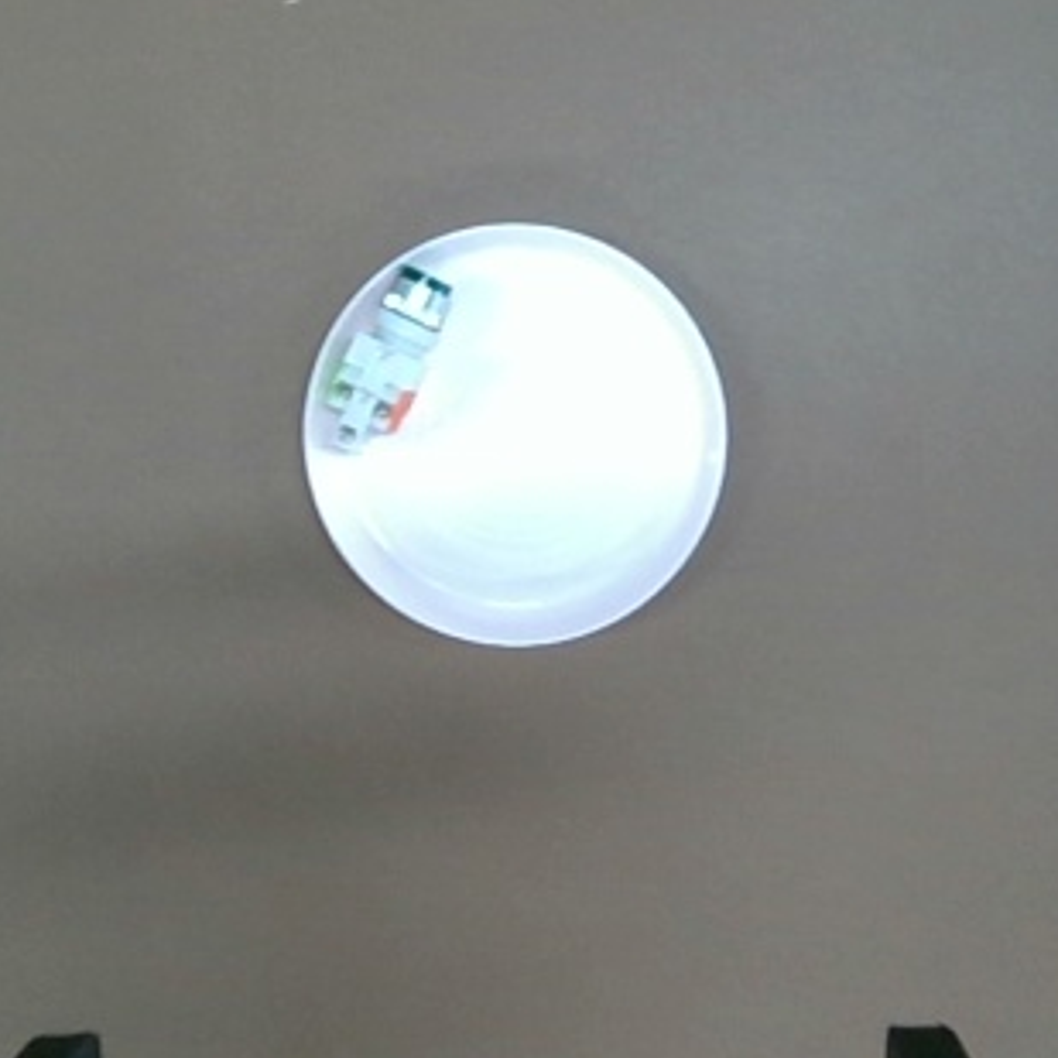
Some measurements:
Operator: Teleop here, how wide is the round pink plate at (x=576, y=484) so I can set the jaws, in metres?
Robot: Approximately 0.186 m.
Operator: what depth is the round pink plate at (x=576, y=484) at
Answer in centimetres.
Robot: Approximately 59.7 cm.
